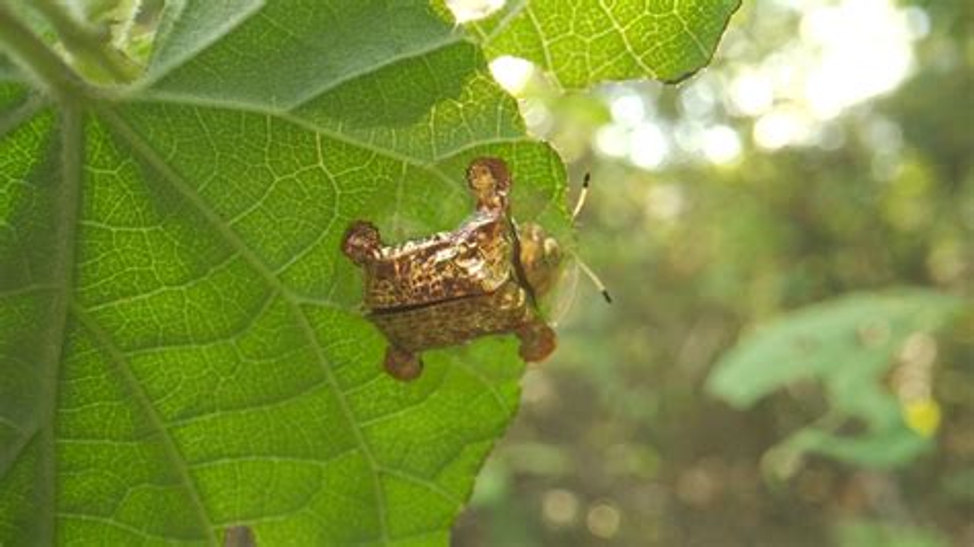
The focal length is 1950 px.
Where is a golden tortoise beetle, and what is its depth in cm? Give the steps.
Position in the image: (459, 278)
Opposite edges: (366, 309), (580, 206)
Apparent size = √((580 - 366)² + (309 - 206)²) = 237 px
Real size ≈ 1.2 cm
Depth = focal length × real size / apparent size = 1950 × 1.2 / 237 = 9.9 cm
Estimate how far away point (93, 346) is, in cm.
9.2
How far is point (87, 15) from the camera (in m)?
0.089
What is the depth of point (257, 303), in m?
0.093
